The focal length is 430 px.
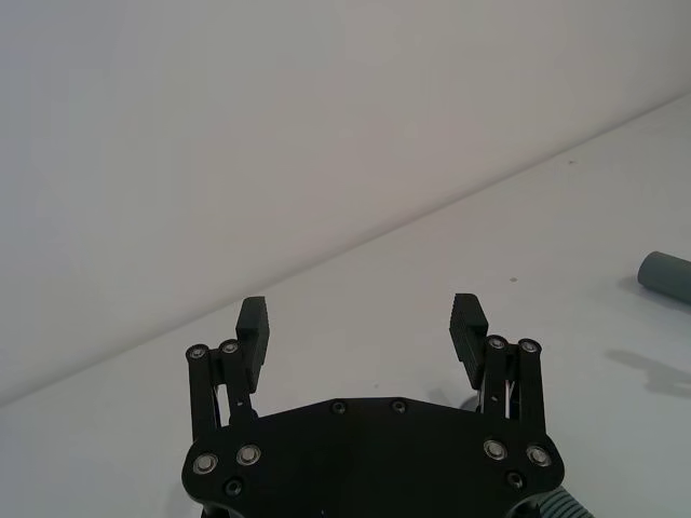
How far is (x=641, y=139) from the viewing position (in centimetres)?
59.3

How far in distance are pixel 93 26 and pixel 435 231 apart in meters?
0.36

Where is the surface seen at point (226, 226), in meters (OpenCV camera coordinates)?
(-0.118, -0.034, 0.425)

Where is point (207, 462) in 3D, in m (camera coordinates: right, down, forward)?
(-0.032, 0.048, 0.100)

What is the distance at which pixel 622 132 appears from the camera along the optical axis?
0.63 meters

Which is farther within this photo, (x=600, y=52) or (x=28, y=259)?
(x=600, y=52)

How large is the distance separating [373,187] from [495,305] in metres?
0.20

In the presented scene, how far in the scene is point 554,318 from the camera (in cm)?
32.8

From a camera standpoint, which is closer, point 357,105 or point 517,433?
point 517,433

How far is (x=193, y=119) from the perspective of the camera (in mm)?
364

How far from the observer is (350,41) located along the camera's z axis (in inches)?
15.49

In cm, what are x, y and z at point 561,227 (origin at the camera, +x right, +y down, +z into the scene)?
(22.7, -3.4, 44.1)

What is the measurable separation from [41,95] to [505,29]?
45.5 centimetres

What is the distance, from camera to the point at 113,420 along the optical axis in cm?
33.8

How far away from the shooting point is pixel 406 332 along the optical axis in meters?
0.34

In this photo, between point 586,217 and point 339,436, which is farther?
point 586,217

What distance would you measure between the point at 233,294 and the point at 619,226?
1.327 ft

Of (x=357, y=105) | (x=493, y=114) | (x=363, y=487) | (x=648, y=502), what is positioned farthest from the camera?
(x=493, y=114)

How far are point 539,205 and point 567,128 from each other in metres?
0.20

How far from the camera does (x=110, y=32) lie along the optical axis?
308 millimetres

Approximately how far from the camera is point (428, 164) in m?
0.51

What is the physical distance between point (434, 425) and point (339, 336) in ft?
0.82

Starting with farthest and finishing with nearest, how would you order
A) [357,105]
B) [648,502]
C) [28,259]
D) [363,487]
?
[357,105] > [28,259] > [648,502] > [363,487]
